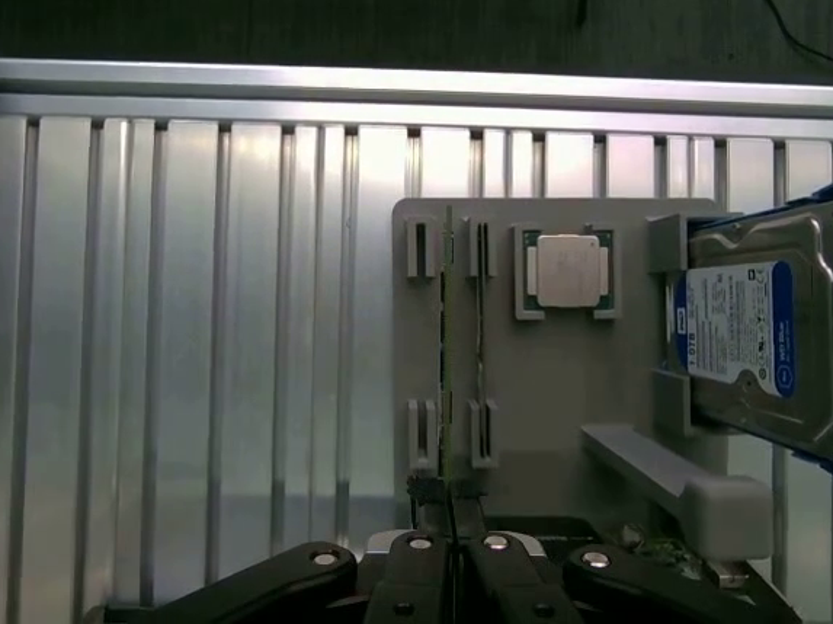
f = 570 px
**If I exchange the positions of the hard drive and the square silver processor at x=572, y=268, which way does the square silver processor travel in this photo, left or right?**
right

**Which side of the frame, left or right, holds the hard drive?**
right

